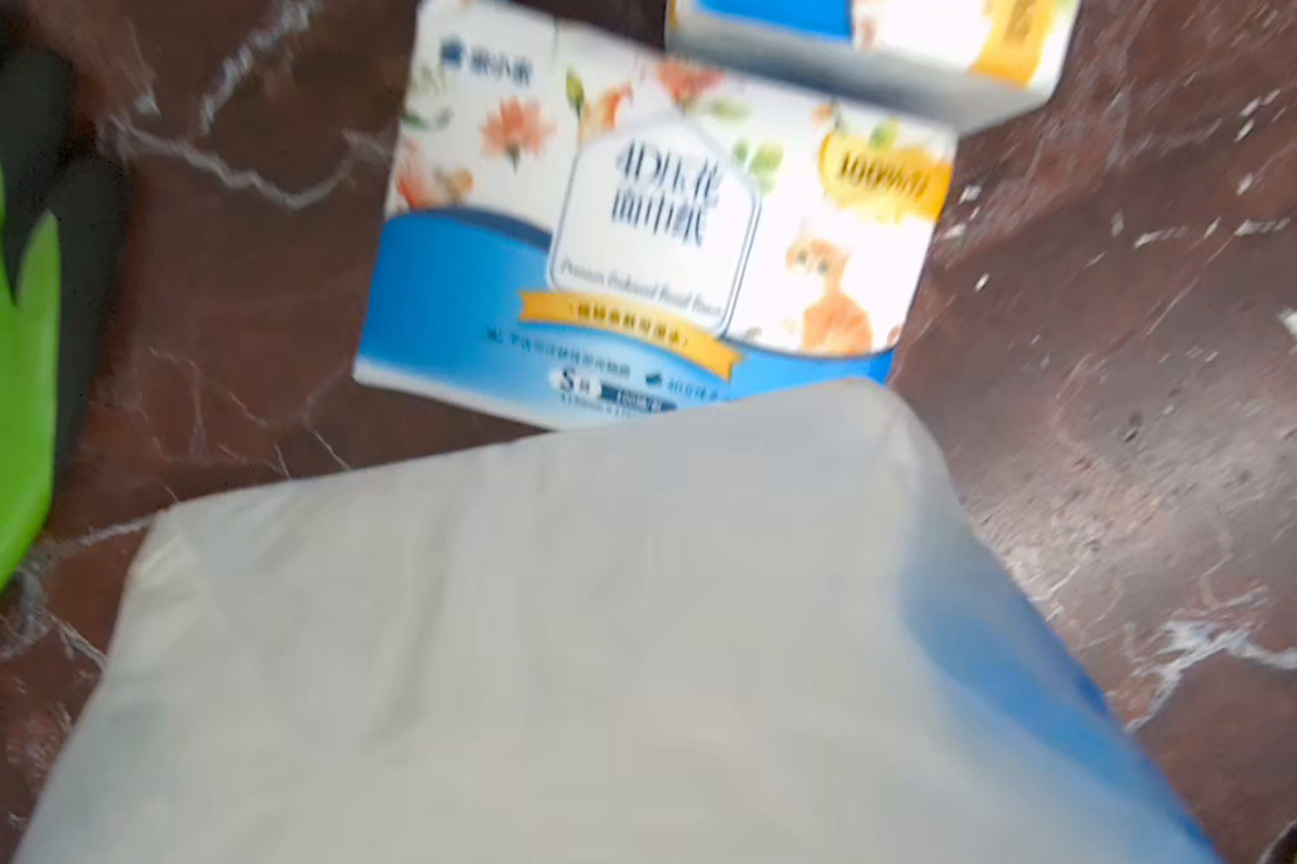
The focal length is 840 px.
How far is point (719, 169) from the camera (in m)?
0.194
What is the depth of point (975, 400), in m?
0.271
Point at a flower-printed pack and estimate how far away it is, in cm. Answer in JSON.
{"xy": [660, 229], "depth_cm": 19.6}
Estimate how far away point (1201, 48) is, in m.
0.249
